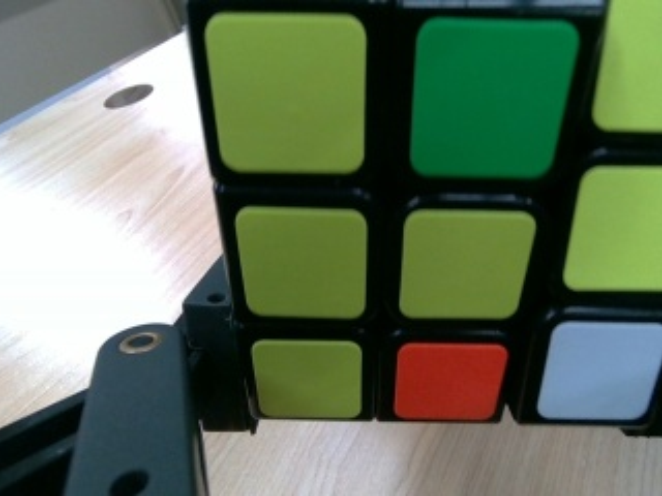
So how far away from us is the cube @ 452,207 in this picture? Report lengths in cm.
About 6 cm.

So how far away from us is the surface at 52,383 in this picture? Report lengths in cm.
About 21 cm.

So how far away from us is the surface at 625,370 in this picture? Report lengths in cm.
About 7 cm.

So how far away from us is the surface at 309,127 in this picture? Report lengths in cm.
About 6 cm.

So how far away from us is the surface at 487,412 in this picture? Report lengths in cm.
About 7 cm.

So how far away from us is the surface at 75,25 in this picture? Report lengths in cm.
About 146 cm.

